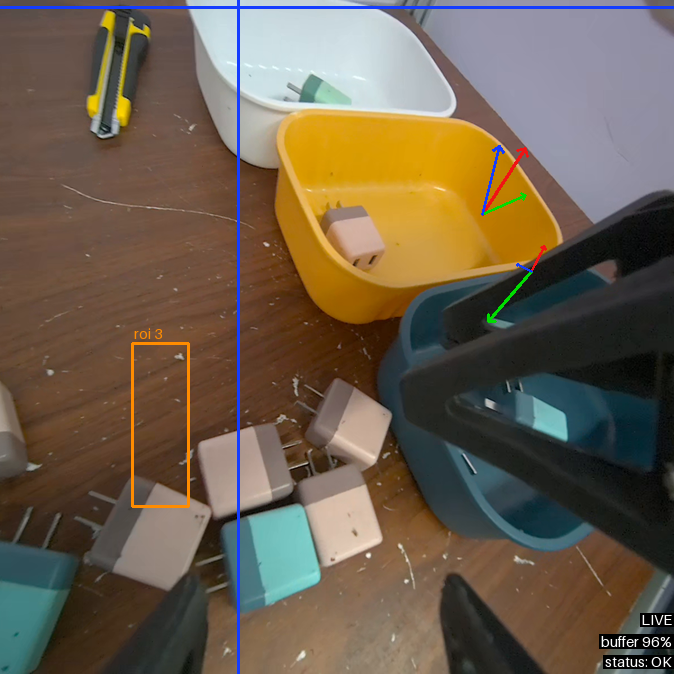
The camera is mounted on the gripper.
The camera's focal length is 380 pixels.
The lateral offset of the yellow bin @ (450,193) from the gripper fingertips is 6 in to the right.
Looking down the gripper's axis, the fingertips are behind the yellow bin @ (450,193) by 15 in.
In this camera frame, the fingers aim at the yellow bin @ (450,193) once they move up.
